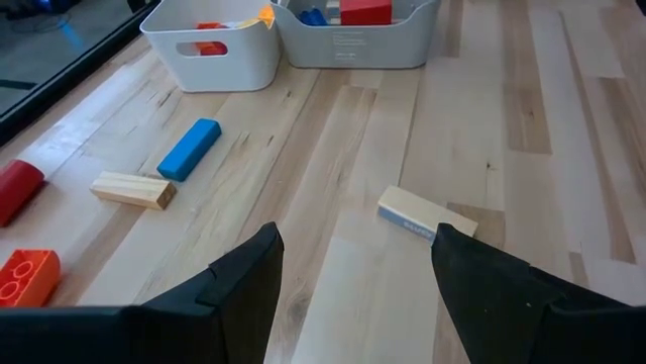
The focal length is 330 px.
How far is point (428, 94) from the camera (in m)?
0.371
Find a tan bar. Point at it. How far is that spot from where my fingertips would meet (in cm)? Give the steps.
Where the fingertips would meet: pixel (356, 242), depth ≈ 11.0 cm
Tan bar: pixel (424, 214), depth ≈ 25.5 cm
Forward = object depth - fingertip depth = 25.5 - 11.0 = 14.5 cm
Right of the fingertips ≈ 6.7 cm
Down from the fingertips ≈ 0.4 cm
Straight-line distance = sqrt(forward^2 + right^2 + down^2) = sqrt(14.5^2 + 6.7^2 + 0.4^2) = 16.0 cm
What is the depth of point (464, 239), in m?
0.091
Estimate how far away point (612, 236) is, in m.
0.247
